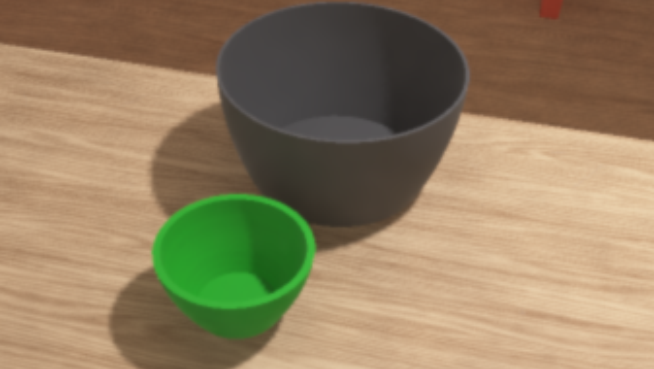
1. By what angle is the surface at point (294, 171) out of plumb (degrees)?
approx. 10°
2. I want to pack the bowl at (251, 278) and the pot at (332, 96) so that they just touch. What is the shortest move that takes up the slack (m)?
approx. 0.022 metres
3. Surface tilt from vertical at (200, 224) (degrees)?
approx. 15°
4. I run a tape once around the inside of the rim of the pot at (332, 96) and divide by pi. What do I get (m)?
approx. 0.159 metres
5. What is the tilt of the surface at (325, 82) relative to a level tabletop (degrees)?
approx. 72°
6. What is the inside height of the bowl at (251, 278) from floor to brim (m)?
approx. 0.046 metres
